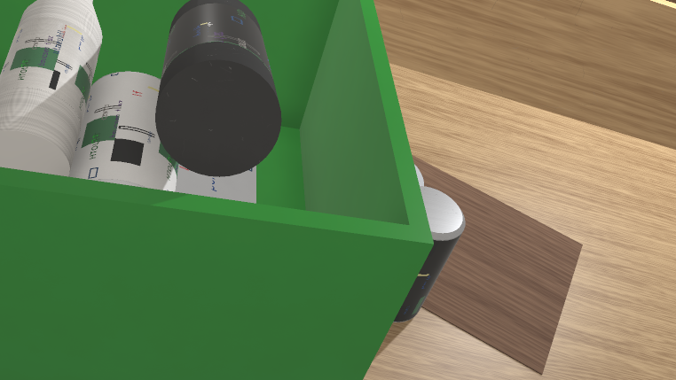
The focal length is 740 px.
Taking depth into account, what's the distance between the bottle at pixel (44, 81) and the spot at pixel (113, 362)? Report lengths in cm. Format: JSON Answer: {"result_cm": 19.8}
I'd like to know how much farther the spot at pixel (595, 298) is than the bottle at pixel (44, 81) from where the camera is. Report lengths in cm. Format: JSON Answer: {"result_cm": 30.9}
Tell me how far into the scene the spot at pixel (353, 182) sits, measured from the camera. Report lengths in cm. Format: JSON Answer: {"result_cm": 60.6}
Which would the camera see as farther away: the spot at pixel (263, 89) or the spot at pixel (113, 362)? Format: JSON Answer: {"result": "spot at pixel (113, 362)"}
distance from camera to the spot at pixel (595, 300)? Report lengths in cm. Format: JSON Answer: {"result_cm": 80.0}
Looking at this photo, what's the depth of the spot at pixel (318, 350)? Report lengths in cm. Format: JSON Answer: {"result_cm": 52.2}
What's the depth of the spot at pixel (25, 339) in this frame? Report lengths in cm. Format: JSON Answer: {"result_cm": 48.6}
